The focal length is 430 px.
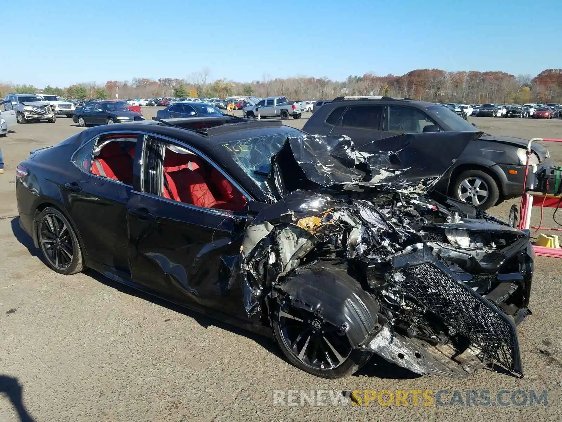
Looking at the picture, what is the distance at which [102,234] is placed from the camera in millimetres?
4090

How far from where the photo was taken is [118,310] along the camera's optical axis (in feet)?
13.4

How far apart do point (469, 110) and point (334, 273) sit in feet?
165

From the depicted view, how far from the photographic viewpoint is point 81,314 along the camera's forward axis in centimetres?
402

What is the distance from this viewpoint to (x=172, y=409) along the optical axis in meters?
2.80

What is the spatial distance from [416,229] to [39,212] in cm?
398

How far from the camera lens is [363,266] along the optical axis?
9.63 ft

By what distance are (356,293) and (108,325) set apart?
2275 millimetres

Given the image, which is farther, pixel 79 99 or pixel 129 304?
pixel 79 99

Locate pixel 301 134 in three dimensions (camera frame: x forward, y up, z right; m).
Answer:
(4.74, 0.84, 0.23)

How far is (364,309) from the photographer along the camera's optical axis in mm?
2850

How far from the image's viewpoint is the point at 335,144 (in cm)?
385

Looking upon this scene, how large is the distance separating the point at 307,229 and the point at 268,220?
274 millimetres

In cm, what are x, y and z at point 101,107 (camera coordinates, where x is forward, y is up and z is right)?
(2625, 623, -1084)

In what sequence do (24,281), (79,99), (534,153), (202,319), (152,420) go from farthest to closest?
(79,99) → (534,153) → (24,281) → (202,319) → (152,420)

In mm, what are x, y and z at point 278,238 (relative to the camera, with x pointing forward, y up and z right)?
(2996, -193, -16)

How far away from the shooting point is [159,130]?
12.7 ft

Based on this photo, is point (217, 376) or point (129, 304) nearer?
point (217, 376)

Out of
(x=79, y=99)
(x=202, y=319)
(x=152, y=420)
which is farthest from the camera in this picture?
(x=79, y=99)

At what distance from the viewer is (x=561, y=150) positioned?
15656 mm

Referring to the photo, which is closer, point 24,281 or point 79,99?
point 24,281

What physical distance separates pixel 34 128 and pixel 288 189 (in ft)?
86.6

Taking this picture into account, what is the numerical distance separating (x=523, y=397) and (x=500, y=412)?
258mm
